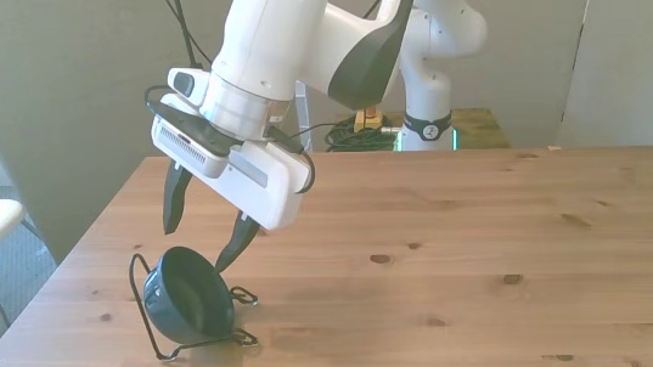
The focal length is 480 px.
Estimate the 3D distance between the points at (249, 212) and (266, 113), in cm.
10.5
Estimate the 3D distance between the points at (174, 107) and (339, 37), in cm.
19.7
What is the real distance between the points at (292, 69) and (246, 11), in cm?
6.7
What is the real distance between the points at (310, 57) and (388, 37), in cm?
8.8
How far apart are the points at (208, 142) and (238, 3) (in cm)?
15.3
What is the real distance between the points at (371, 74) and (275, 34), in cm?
11.9
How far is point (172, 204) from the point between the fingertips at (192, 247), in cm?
5.6
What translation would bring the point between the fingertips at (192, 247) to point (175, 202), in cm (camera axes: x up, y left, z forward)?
5.4, 1.7, -0.8
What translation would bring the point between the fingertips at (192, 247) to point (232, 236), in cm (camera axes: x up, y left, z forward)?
1.8, -6.0, -4.7
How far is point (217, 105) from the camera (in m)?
0.463
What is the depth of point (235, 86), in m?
0.455
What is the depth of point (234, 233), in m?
0.522
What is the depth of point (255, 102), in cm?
46.0
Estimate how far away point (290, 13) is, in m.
0.430
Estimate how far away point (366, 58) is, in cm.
50.5
